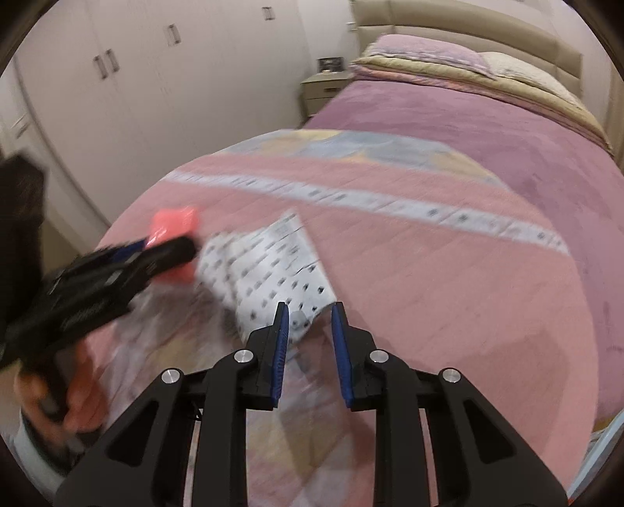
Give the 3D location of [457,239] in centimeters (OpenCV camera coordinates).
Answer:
(9.3, -0.9, 13.4)

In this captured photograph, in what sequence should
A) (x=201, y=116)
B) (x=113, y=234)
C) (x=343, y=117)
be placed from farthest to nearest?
(x=201, y=116) → (x=343, y=117) → (x=113, y=234)

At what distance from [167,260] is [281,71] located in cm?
190.4

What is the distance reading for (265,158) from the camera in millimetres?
247

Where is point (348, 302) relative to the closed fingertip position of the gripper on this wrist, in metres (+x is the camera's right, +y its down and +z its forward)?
(0.020, -0.009, 0.003)

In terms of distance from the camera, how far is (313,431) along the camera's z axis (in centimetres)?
9.6

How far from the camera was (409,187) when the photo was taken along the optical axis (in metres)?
0.170

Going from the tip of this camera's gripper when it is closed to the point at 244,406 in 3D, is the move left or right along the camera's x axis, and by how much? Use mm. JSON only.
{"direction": "left", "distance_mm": 23}

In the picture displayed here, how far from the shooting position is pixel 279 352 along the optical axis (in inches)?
3.23

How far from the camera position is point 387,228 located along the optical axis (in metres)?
0.152

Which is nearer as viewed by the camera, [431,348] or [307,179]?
[431,348]

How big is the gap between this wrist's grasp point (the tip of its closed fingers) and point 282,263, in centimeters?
3.8

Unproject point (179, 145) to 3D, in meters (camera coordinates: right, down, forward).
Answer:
(-0.648, -0.530, 0.961)

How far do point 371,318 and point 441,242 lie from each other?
66mm

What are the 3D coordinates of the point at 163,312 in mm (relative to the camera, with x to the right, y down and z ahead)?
(-117, 47, 160)

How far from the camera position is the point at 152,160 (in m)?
0.851

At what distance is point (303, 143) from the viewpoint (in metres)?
0.255

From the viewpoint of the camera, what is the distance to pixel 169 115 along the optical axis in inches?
33.23

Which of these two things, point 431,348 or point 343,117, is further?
point 343,117

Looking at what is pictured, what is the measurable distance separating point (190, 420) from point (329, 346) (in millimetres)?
80

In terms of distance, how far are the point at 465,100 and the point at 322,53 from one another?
148.4cm

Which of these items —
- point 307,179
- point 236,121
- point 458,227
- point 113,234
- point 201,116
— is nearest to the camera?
point 458,227

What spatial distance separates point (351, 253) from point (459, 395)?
10.7 centimetres

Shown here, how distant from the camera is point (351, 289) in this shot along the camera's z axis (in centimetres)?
13.6

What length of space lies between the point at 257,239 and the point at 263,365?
0.101 metres

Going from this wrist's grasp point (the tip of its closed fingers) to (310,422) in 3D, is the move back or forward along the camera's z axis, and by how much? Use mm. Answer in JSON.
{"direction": "back", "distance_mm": 30}

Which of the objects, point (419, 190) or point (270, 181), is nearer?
point (419, 190)
